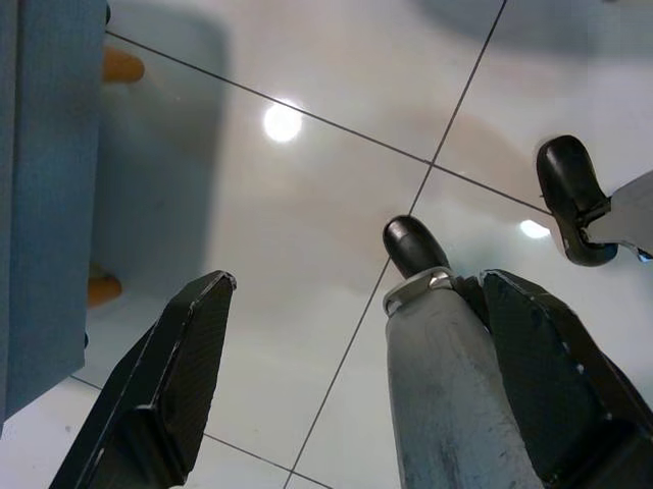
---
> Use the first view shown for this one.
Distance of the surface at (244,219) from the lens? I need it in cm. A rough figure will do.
Close to 72 cm.
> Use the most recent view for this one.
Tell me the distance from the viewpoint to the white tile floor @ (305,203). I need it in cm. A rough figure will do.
Its depth is about 70 cm.
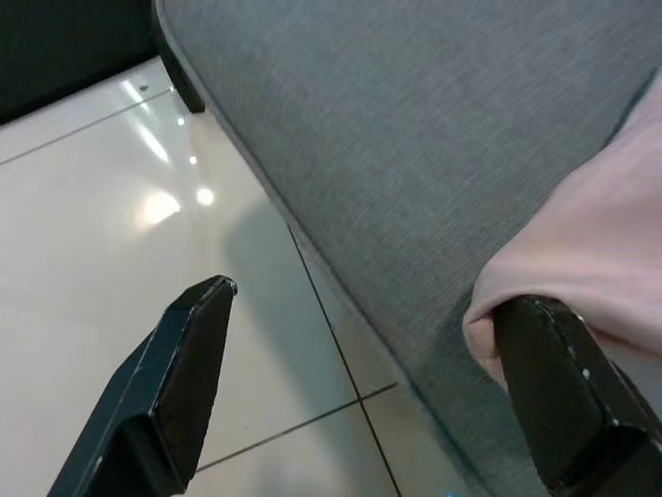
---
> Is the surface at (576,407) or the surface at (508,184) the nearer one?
The nearer one is the surface at (576,407).
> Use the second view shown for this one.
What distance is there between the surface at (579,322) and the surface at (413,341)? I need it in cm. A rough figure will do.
Estimated: 10 cm.
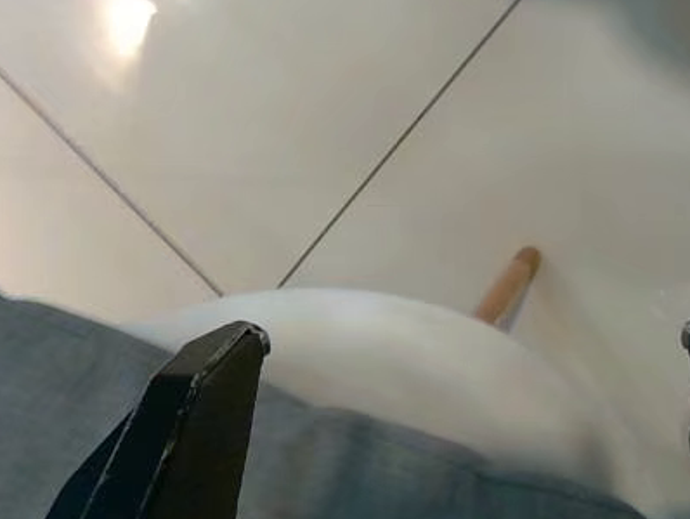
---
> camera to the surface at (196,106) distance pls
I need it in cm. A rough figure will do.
Depth: 85 cm.
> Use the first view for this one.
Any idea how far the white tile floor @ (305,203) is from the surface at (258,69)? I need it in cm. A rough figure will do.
~23 cm
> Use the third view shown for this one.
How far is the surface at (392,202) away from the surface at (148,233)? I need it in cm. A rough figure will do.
Around 32 cm, point to point.
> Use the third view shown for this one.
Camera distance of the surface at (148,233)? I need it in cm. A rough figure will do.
The surface at (148,233) sits about 87 cm away.
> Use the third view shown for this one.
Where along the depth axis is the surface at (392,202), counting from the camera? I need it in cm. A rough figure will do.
The depth is 73 cm.
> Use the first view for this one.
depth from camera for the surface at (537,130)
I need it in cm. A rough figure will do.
Approximately 64 cm.
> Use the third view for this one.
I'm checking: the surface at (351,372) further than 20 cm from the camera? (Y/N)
Y
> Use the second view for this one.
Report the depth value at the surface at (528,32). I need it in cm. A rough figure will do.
Around 19 cm.
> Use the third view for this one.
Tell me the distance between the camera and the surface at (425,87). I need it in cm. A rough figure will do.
That's 70 cm.
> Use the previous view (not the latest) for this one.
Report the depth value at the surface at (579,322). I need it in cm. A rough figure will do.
8 cm, roughly.
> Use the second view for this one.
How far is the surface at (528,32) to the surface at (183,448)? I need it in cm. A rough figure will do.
Looks like 21 cm.
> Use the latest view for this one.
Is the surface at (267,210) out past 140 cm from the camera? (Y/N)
N
